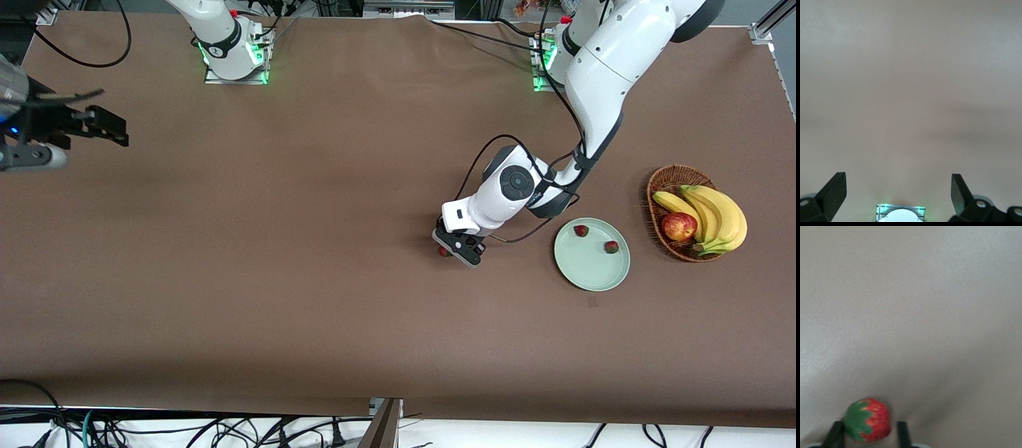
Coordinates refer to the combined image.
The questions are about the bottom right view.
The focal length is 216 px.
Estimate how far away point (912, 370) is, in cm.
17.4
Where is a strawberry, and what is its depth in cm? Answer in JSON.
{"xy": [867, 419], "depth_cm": 14.3}
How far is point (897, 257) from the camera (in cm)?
18.3
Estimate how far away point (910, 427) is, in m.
0.169
